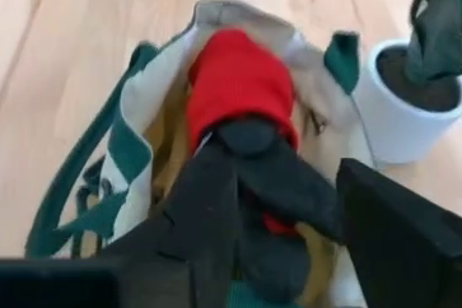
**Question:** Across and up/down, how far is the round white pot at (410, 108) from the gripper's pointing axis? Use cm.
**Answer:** 12.6 cm to the right and 6.6 cm down

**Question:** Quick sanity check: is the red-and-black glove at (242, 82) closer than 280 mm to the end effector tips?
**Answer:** yep

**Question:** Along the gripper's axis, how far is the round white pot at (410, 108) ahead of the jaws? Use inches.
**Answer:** approx. 8.7 in

